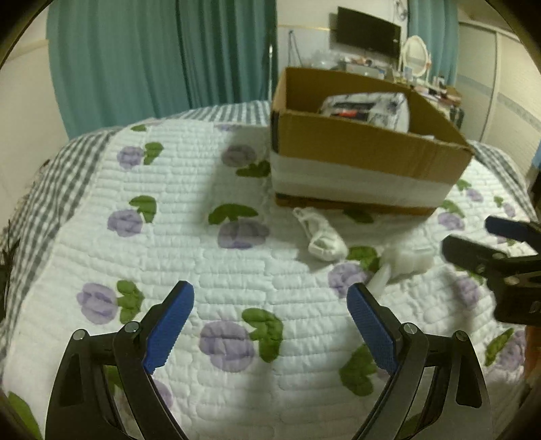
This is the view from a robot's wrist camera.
depth of the spot at (280, 157) (centimetres): 16.1
proximity winner the spot at (264, 353) vs the spot at (104, 237): spot at (264, 353)
the spot at (283, 154) depth (centimetres): 15.7
the spot at (92, 265) camera distance (centimetres): 13.3
distance from camera to the spot at (259, 52) (centimetres): 145.5
